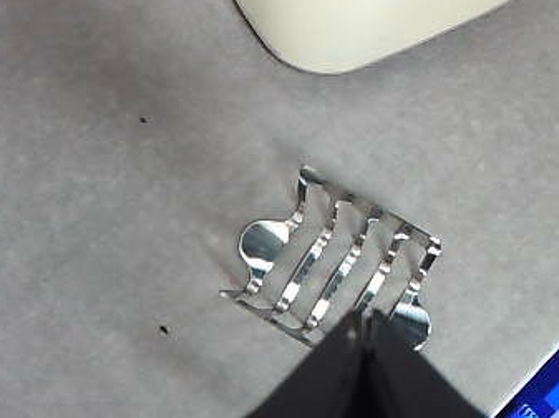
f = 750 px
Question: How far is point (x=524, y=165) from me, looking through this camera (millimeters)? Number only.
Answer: 428

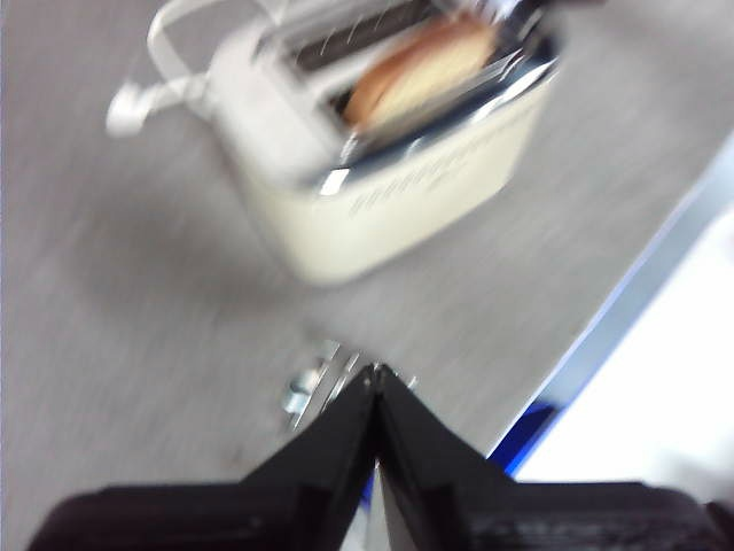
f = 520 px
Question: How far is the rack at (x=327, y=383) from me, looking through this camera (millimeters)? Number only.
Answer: 458

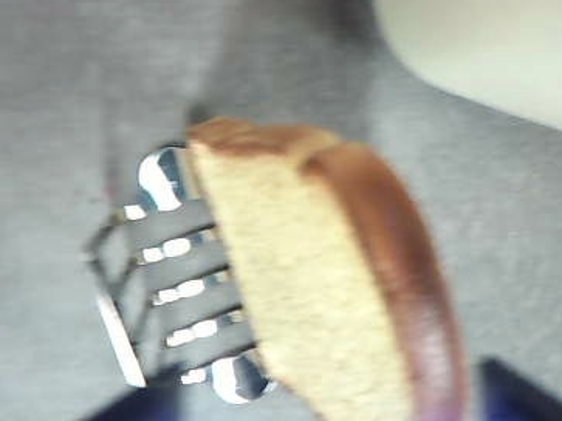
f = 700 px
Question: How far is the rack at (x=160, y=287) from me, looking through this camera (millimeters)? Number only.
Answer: 297

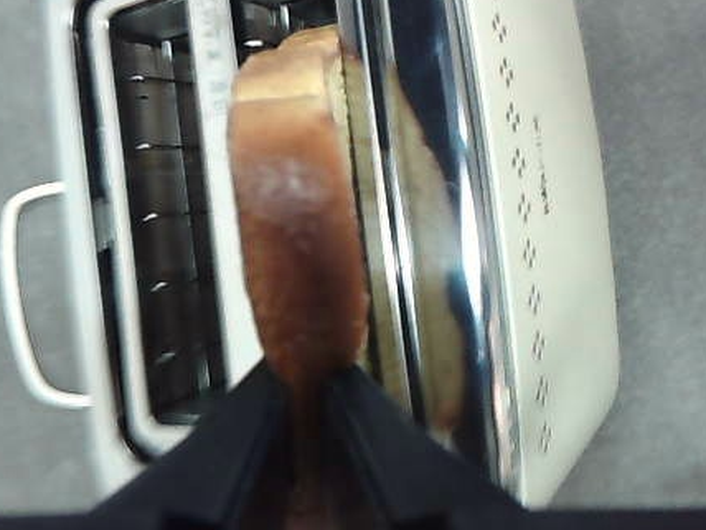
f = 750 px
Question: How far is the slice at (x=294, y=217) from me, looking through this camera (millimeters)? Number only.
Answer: 103

